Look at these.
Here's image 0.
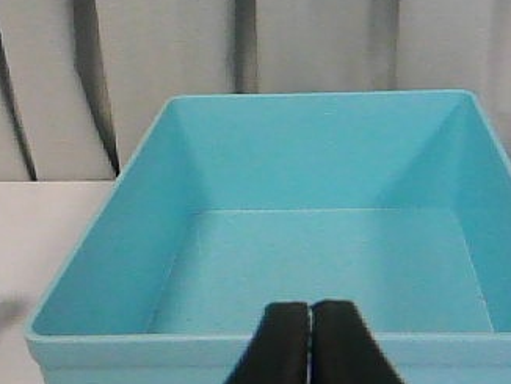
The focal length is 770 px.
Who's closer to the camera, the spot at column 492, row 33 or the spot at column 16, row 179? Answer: spot at column 492, row 33
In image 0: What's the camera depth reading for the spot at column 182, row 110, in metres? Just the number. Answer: 0.591
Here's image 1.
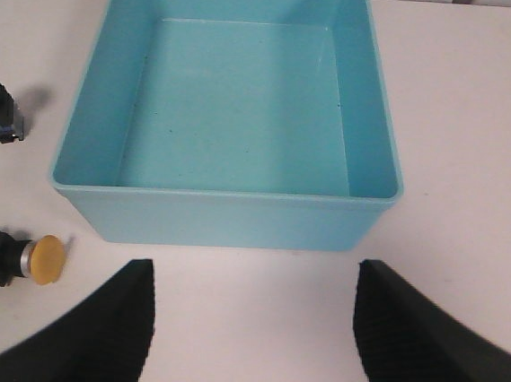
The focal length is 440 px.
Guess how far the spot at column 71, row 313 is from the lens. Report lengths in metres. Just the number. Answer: 0.085
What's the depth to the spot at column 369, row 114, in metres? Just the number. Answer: 0.367
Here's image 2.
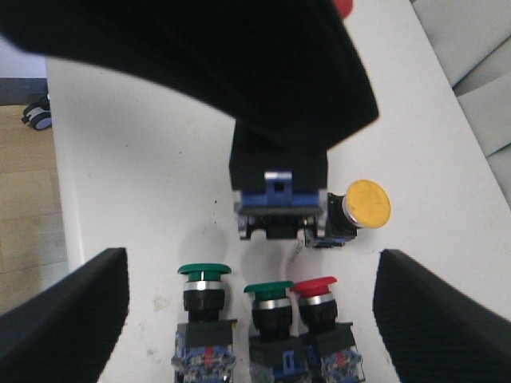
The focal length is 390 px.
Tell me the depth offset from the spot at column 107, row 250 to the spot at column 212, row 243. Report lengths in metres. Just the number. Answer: 0.203
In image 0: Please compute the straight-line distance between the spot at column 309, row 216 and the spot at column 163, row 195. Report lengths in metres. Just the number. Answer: 0.127
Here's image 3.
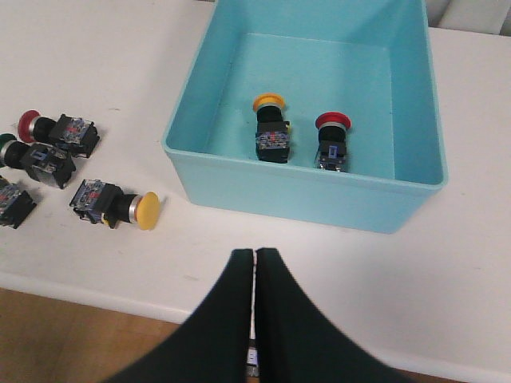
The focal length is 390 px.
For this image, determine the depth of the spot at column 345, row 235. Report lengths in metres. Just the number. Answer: 0.403
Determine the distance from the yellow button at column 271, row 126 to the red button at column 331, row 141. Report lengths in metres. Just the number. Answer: 0.069
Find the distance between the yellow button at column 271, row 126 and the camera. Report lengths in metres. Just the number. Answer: 0.437
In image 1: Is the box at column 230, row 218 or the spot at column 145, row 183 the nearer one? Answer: box at column 230, row 218
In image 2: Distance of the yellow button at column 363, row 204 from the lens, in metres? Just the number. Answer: 0.307
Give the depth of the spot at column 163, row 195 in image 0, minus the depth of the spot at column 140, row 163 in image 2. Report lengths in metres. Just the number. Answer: 0.236
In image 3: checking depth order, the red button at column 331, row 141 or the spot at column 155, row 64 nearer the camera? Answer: red button at column 331, row 141
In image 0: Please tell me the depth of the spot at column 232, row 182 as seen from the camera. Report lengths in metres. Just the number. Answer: 0.616
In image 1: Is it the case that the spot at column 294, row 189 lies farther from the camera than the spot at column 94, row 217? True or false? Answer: true
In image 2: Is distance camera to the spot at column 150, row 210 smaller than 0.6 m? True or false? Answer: true
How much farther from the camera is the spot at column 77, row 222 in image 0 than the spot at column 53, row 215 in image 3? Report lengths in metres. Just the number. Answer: 0.225
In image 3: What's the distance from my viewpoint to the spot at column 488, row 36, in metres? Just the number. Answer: 0.573
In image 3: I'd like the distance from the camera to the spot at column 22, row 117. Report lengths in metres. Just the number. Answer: 0.443
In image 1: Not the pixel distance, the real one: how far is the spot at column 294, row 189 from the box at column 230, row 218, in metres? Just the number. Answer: 0.101
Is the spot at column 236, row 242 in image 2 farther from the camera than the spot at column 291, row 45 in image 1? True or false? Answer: false
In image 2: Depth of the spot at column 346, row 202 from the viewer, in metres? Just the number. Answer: 0.302
